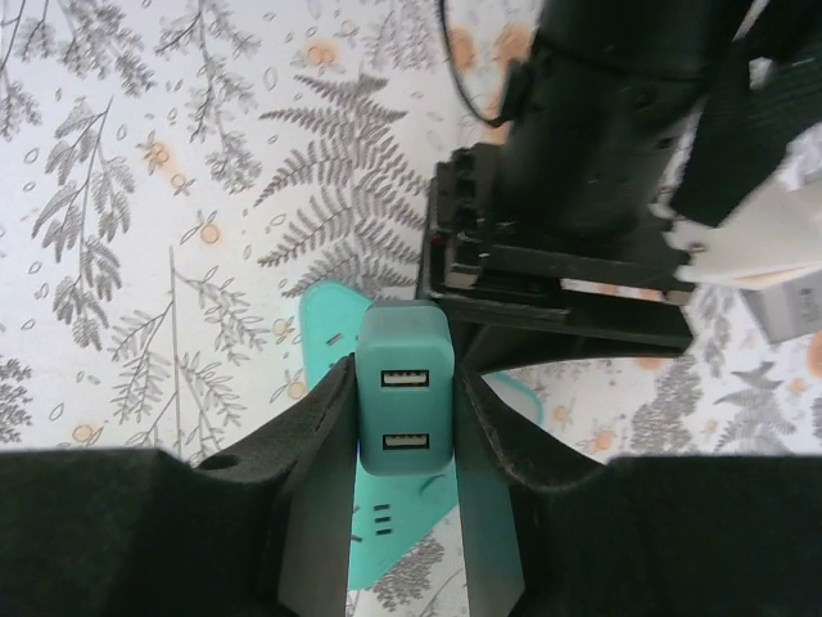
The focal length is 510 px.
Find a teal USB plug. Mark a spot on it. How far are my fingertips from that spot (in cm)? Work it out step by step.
Where the fingertips would meet: pixel (407, 371), depth ≈ 14.9 cm
Teal USB plug: pixel (403, 359), depth ≈ 13.1 cm
Forward = object depth − fingertip depth = 13.1 − 14.9 = -1.8 cm
Right of the fingertips ≈ -0.1 cm
Down from the fingertips ≈ -0.5 cm
Distance = √(forward² + right² + down²) = √((-1.8)² + (-0.1)² + (-0.5)²) = 1.9 cm
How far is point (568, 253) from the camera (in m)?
0.170
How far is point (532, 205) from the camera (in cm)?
17.4
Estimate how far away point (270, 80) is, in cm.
25.1
